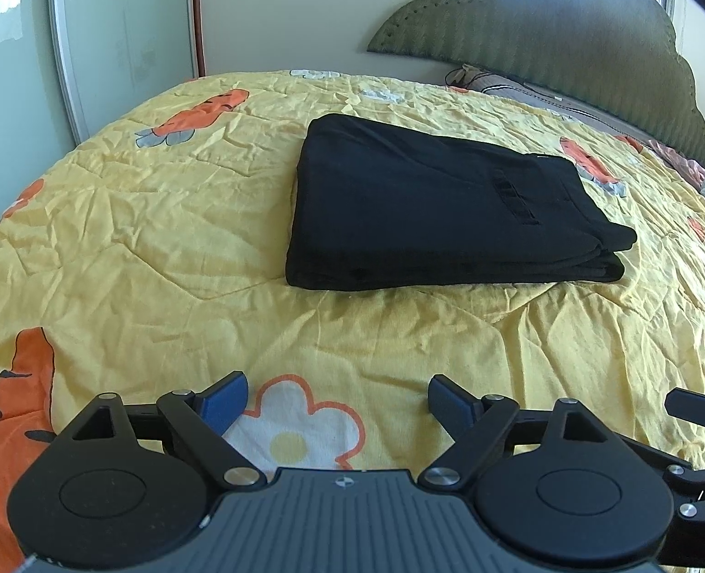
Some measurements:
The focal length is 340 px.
**Question:** Give the depth of the black pants at (439, 206) relative to the camera. Use mm. If it isn't there, say "not visible".
**Answer:** 226 millimeters

**Question:** Of point (74, 245) and point (236, 70), which has the smaller depth?
**Answer:** point (74, 245)

**Question:** Where along the depth axis is the yellow quilt at (164, 247), counting from the camera in mm? If it isn't there, say "not visible".
**Answer:** 211 millimeters

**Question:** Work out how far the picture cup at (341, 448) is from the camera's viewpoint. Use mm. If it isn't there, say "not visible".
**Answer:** not visible

